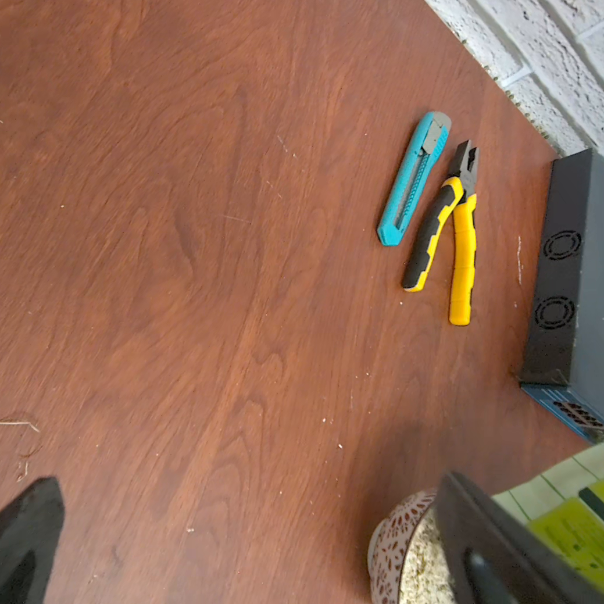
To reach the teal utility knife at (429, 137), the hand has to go right.
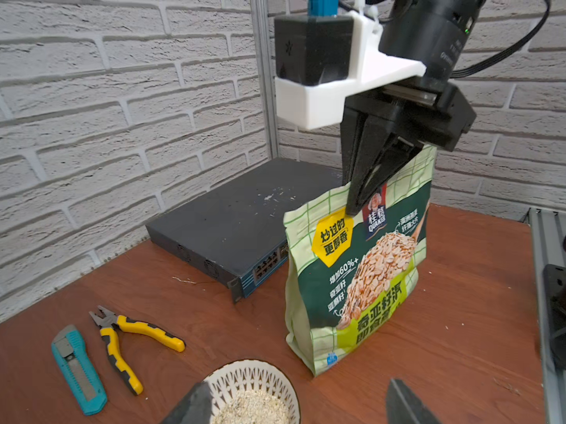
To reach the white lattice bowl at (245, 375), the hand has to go left.
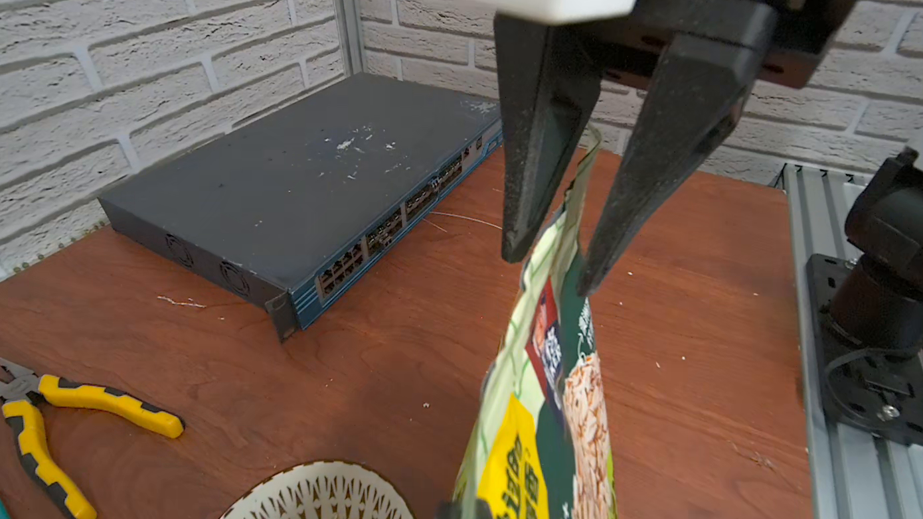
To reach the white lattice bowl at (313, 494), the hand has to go left.
